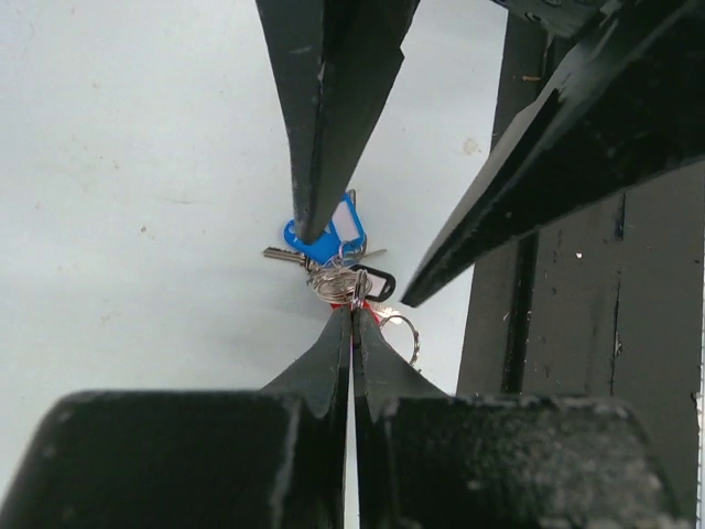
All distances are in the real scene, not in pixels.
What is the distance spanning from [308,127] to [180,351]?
0.837ft

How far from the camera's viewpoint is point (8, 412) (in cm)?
29.6

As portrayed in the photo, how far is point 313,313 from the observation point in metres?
0.31

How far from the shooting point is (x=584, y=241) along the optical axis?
1.027 feet

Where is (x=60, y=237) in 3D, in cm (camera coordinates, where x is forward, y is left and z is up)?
(32.4, 22.5, 2.3)

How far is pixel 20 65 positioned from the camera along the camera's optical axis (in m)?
0.36

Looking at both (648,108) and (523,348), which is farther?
(523,348)

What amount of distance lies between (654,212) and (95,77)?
45.4 centimetres

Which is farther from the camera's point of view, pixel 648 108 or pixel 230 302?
pixel 230 302

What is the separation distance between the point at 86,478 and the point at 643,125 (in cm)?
7.6

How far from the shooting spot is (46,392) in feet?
0.98

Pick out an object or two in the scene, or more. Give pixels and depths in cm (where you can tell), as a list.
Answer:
- black tag (377, 284): 30.9 cm
- blue-headed key (332, 237)
- keyring (339, 284)

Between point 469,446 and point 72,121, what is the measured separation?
41.5cm

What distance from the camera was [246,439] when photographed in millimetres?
33

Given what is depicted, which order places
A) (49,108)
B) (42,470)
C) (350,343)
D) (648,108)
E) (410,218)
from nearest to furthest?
(42,470) → (648,108) → (350,343) → (410,218) → (49,108)

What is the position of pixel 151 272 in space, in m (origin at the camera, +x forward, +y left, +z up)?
(0.317, 0.152, -0.004)

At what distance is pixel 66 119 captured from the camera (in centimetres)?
34.5

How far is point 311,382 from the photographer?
8.6cm
